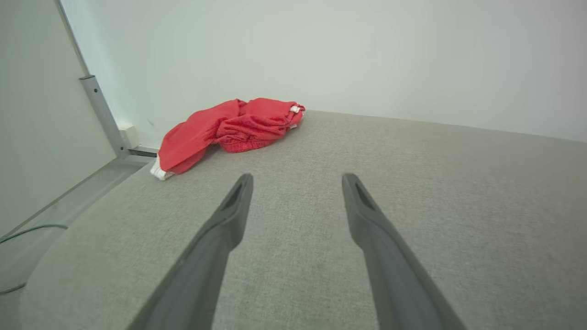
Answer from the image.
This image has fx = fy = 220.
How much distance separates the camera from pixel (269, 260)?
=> 20.8 cm.
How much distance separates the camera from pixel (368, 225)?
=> 8.1 cm.
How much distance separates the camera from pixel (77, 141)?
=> 74.0 cm.
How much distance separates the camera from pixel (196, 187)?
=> 28.9 cm.
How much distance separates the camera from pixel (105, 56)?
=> 75.8 cm.
